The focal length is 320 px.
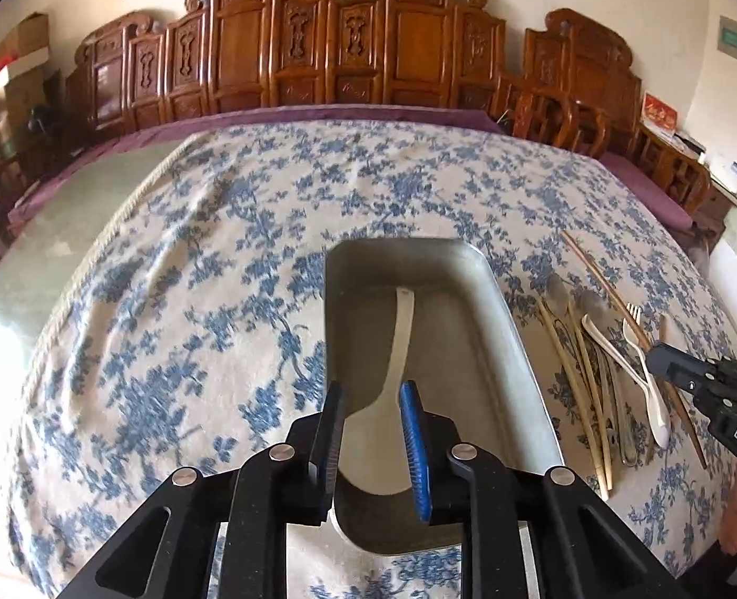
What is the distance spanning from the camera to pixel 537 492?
0.061 meters

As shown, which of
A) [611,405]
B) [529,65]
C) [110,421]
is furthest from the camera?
[529,65]

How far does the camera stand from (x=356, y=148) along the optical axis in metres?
0.495

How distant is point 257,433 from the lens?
19.3cm

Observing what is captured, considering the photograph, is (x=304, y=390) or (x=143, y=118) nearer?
(x=304, y=390)

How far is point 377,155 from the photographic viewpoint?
1.567 feet

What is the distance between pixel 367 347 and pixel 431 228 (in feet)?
0.569

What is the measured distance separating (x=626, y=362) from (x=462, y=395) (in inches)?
6.68

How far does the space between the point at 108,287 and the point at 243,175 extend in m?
0.252

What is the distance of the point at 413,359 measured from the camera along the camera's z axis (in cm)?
23.6

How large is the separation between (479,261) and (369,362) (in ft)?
0.376

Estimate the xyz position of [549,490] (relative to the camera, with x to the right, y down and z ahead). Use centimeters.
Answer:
(4.3, 4.5, 5.8)

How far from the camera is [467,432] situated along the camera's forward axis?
19.9 cm

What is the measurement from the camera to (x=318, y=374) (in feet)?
0.743

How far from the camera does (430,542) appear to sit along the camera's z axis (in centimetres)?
14.2

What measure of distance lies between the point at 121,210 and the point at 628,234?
80.2 cm

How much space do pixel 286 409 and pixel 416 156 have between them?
17.06 inches

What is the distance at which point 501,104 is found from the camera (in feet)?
3.374

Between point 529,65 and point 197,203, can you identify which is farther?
point 529,65

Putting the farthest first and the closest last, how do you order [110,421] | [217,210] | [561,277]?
[217,210] → [561,277] → [110,421]

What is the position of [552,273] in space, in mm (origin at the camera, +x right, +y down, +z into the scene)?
(202, -30, 316)

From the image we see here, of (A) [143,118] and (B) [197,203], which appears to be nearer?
(B) [197,203]

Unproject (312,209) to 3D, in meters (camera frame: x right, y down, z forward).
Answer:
(-0.065, -0.105, 0.365)
